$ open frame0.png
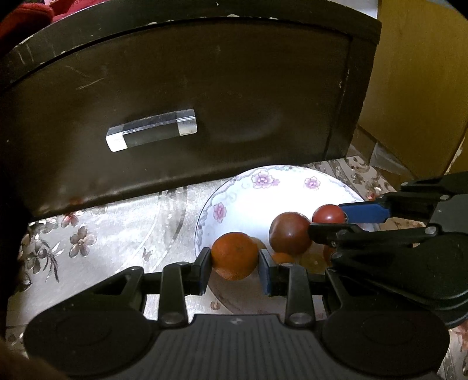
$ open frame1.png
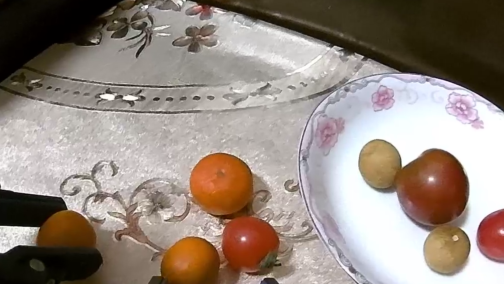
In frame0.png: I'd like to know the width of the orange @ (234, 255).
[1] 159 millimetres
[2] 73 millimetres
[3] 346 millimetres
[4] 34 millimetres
4

